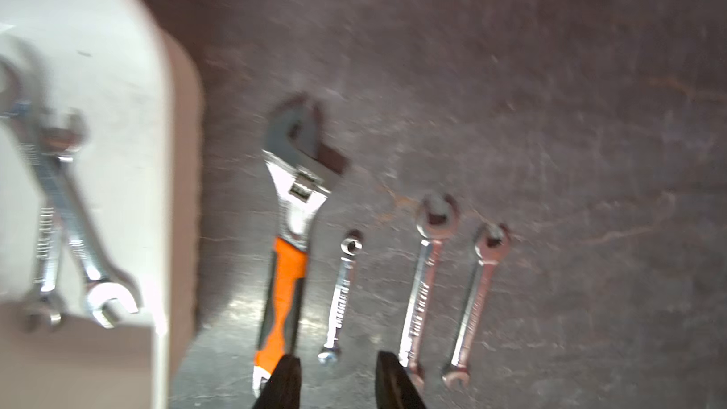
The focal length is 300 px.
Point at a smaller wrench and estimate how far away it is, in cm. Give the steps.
Pixel: (352, 244)
Edge pixels: (327, 363), (354, 231)
Size in pixels = √((354 − 327)² + (363 − 231)²) = 135 px
Actual size ≈ 9.9 cm
Distance from the camera = focal length × actual size ÷ size in pixels = 300 × 9.9 ÷ 135 = 22.0 cm
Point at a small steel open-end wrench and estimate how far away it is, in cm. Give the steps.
Pixel: (495, 242)
Edge pixels: (449, 387), (498, 226)
Size in pixels = √((498 − 449)² + (387 − 226)²) = 168 px
Actual size ≈ 12.3 cm
Distance from the camera = focal length × actual size ÷ size in pixels = 300 × 12.3 ÷ 168 = 22.0 cm
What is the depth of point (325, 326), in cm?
22.2
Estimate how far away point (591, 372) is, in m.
0.229
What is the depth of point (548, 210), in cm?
20.5
